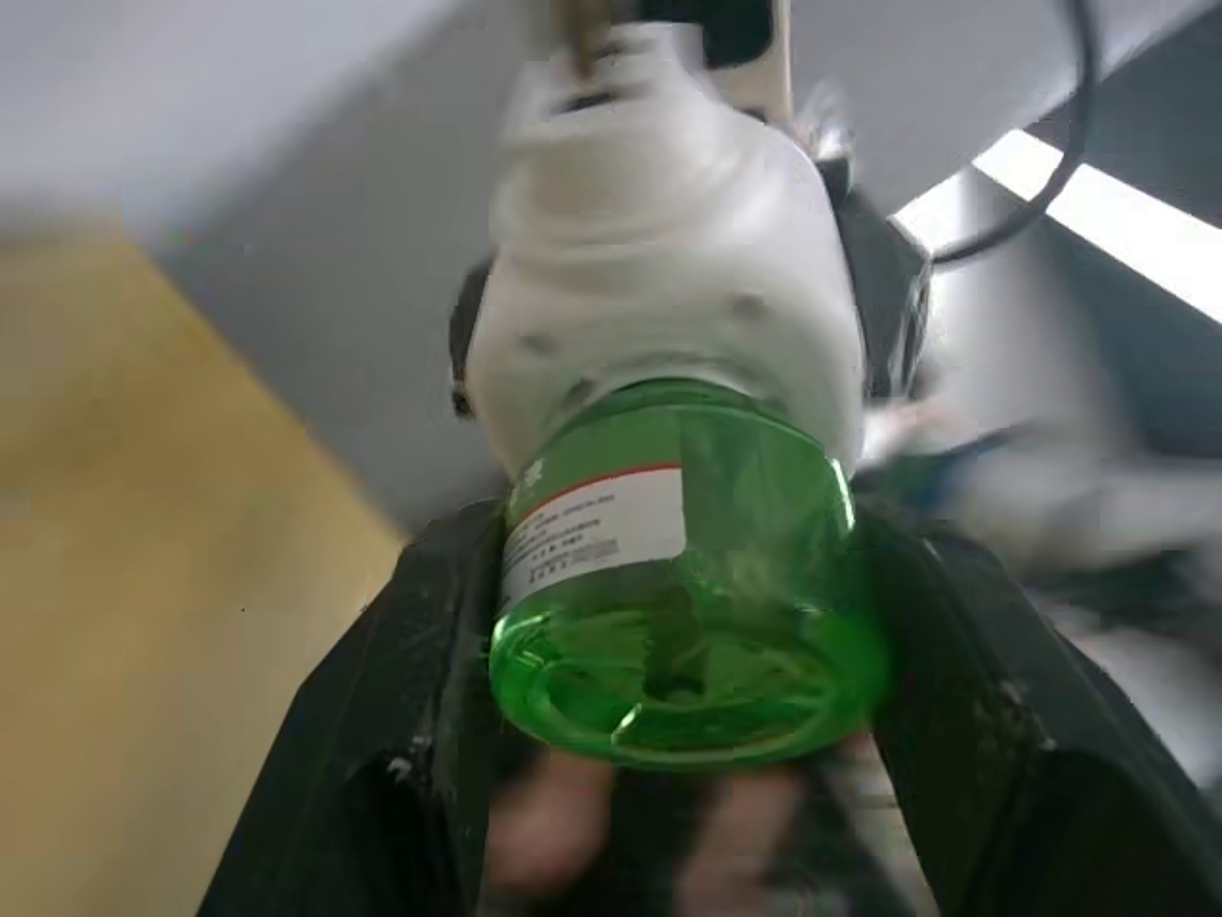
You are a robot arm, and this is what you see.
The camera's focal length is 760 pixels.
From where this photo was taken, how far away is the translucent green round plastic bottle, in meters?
0.070

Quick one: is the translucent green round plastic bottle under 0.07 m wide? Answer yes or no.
yes

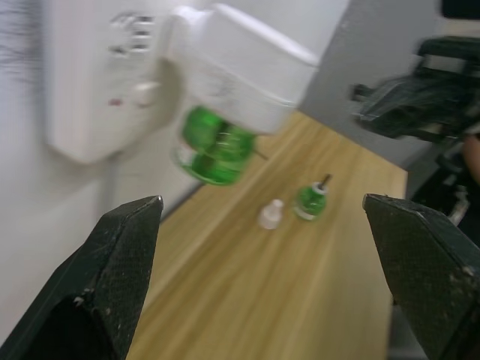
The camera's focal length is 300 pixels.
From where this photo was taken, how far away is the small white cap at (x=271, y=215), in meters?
0.391

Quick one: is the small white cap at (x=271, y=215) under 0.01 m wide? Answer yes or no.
no

